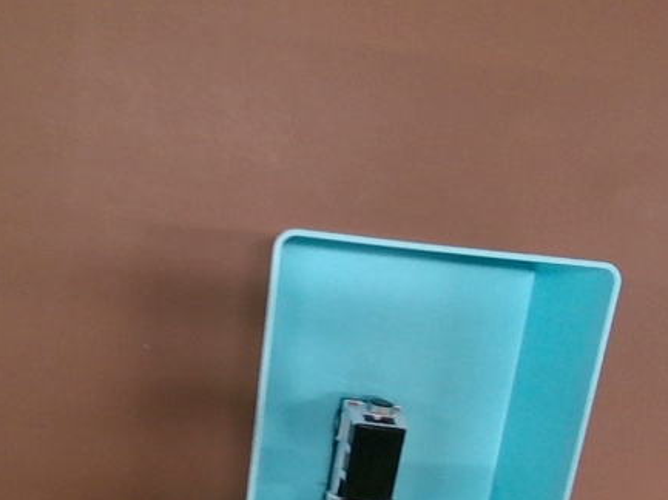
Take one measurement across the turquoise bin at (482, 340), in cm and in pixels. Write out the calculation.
Real span: about 25.7 cm
Opposite edges: (255, 434), (574, 469)
Apparent span = sqrt((574 - 255)^2 + (469 - 434)^2) = 321 px
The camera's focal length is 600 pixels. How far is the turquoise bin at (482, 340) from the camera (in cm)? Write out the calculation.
Distance = focal length * real span / apparent span = 600 * 25.7 / 321 = 48.0 cm
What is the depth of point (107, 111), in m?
0.470
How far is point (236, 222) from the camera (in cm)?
49.2
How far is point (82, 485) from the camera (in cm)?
53.3
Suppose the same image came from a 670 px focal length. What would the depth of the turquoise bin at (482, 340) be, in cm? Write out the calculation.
Distance = focal length * real span / apparent span = 670 * 25.7 / 321 = 53.6 cm
